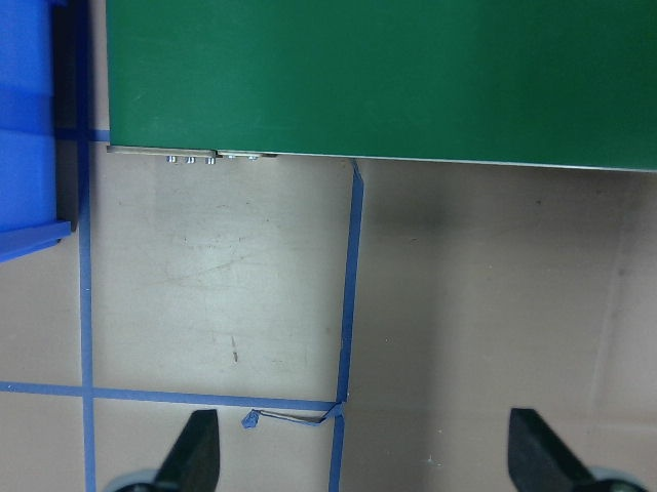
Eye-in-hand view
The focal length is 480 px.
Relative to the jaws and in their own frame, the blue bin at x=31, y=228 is 24.7cm to the left, 4.9cm up and 21.4cm forward.
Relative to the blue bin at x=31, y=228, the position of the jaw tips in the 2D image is lower.
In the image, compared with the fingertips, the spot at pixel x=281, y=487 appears lower.
